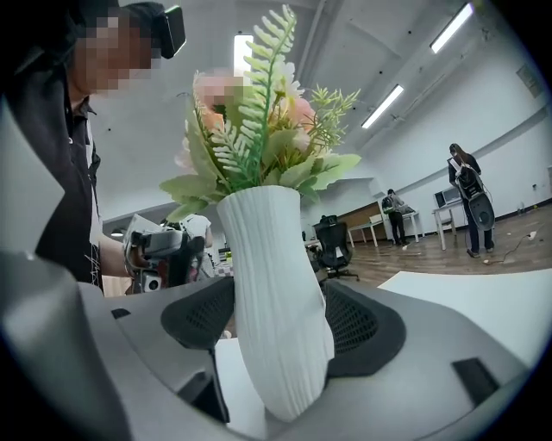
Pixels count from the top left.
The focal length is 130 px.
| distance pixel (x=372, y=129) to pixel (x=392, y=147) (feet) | 2.6 |
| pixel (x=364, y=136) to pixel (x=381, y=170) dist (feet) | 3.9 |
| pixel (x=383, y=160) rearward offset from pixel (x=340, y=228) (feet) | 4.6 |
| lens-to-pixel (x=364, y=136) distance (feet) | 10.2 |
